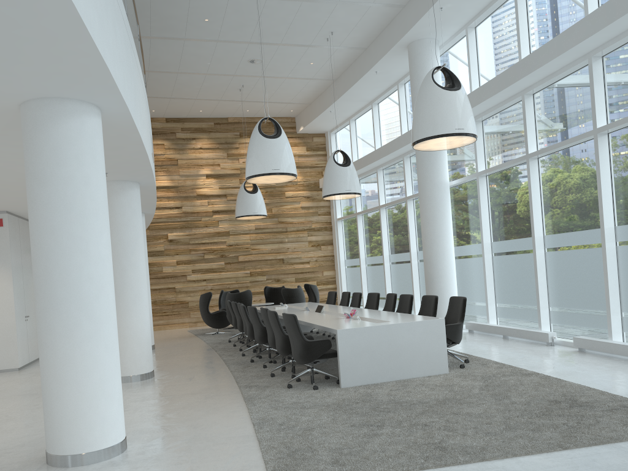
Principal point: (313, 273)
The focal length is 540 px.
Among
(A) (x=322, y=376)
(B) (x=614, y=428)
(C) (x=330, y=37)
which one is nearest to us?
(B) (x=614, y=428)

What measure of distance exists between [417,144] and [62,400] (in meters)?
5.28

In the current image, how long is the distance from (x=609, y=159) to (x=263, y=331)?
5834mm

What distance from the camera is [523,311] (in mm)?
9945

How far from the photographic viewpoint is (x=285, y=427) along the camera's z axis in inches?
205

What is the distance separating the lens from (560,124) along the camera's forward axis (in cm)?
865

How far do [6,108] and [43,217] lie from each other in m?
1.07

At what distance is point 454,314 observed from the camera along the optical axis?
7761 millimetres

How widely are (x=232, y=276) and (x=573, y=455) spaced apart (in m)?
14.5

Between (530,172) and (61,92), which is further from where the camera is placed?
(530,172)

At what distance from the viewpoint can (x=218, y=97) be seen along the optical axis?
15724mm

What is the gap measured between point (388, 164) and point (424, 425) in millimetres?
10646

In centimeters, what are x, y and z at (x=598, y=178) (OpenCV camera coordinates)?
(404, -135, 771)

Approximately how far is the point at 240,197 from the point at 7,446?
10.1 metres

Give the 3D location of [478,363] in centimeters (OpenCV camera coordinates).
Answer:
(232, 128, 769)

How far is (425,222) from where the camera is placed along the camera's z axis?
1148 centimetres

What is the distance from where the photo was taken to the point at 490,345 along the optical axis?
927 centimetres

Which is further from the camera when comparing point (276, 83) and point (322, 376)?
point (276, 83)

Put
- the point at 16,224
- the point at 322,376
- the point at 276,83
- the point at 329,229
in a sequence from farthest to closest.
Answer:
1. the point at 329,229
2. the point at 276,83
3. the point at 16,224
4. the point at 322,376

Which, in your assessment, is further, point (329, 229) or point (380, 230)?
point (329, 229)

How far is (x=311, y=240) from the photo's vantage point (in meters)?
18.3

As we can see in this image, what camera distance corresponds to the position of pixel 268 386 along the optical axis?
23.6 feet

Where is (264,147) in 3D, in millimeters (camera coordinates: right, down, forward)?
(-801, -2040, 8826)
